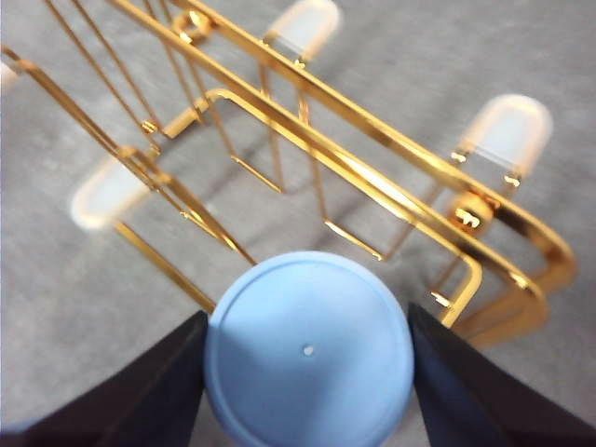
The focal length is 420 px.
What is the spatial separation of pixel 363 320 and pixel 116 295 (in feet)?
0.696

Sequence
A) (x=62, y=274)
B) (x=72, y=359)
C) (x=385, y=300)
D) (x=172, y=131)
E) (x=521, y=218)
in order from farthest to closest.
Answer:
(x=172, y=131), (x=62, y=274), (x=72, y=359), (x=385, y=300), (x=521, y=218)

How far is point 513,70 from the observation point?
0.996 feet

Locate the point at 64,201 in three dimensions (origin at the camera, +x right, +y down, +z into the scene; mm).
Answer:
(-172, -15, 302)

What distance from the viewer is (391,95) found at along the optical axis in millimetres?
306

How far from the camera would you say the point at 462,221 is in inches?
3.62

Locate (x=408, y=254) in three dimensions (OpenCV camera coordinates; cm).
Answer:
(6.5, 2.0, 26.4)

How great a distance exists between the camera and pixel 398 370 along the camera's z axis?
0.105 m

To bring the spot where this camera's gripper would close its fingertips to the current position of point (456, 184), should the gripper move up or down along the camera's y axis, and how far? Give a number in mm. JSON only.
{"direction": "up", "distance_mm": 38}

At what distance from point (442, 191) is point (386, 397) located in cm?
19.9

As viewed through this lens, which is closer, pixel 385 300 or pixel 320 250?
pixel 385 300

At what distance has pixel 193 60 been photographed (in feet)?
0.388

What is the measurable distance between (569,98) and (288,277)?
273 mm

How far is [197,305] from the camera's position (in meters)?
0.265

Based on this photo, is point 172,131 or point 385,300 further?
point 172,131

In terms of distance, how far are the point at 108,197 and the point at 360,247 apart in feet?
0.550

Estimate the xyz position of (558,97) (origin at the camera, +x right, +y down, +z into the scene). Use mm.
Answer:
(175, -87, 292)

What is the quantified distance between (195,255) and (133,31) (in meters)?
0.210

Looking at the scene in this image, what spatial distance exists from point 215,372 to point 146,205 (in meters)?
0.215

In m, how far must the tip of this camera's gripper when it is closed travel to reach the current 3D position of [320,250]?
0.149

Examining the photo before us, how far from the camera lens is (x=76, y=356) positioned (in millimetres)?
261

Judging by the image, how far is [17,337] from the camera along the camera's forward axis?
26.9 cm

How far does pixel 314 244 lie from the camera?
27.3 cm

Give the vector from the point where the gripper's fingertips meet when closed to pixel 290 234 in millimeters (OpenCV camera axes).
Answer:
(-11, -22, 154)

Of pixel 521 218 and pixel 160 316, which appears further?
pixel 160 316

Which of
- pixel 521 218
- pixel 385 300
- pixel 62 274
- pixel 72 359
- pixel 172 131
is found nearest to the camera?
pixel 521 218

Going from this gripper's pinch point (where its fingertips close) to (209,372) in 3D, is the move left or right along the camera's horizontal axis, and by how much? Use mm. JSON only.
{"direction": "left", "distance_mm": 24}
